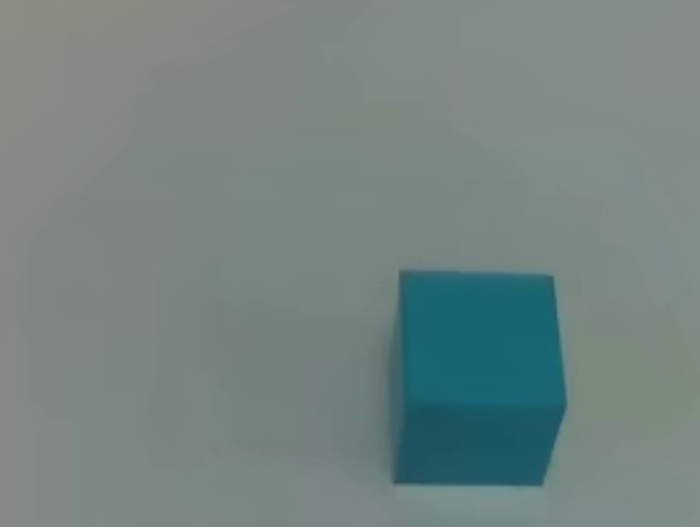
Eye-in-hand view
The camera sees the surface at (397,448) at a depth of 38.7 centimetres.
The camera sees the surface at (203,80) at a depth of 47.7 centimetres.
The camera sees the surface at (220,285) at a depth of 43.0 centimetres.
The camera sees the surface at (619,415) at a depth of 40.9 centimetres.
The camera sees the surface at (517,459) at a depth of 38.3 centimetres.
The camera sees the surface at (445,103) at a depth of 47.6 centimetres.
